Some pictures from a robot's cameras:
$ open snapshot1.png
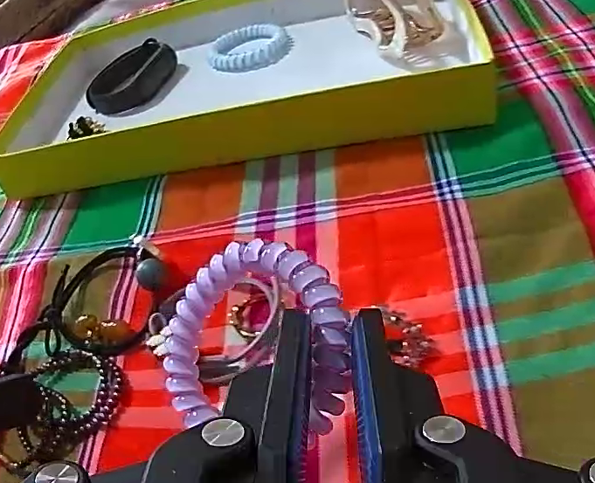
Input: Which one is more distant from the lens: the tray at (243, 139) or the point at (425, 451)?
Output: The tray at (243, 139)
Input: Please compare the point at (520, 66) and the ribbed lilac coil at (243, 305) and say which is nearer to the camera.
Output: The ribbed lilac coil at (243, 305)
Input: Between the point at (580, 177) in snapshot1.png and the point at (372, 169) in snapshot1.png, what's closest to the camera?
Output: The point at (580, 177) in snapshot1.png
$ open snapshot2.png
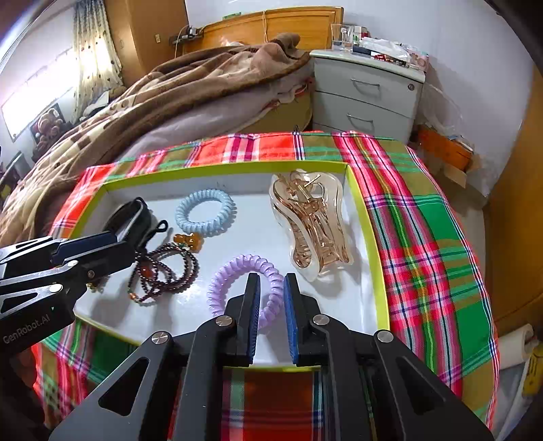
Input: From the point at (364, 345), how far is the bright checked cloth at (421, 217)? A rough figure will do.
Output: 152 mm
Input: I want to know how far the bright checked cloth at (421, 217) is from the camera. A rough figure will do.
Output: 160 mm
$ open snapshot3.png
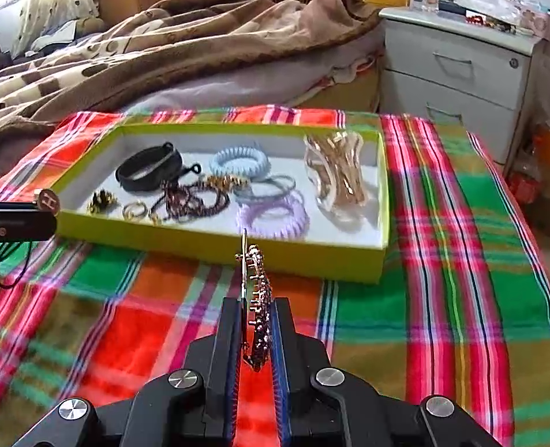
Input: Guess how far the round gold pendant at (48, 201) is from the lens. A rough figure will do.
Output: 184 mm
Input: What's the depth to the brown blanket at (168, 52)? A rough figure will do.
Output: 641 mm
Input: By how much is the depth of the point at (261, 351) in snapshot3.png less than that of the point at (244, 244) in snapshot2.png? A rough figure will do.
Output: 47 mm
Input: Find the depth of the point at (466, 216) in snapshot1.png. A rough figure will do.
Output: 202 mm
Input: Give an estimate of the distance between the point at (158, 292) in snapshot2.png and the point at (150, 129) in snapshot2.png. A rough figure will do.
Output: 434 mm
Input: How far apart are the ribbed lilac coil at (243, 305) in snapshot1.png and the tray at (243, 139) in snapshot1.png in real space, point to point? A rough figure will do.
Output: 84 mm
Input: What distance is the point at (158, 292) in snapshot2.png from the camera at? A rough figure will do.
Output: 137 mm
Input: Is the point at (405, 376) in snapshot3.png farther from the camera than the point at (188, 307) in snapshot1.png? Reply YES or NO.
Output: YES
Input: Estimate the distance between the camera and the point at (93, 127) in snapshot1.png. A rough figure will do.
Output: 299 mm
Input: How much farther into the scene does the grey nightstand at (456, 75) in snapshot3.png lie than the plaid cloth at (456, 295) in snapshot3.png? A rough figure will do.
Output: 514 mm
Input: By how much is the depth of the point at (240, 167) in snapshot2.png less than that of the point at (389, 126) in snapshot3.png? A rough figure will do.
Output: 210 mm
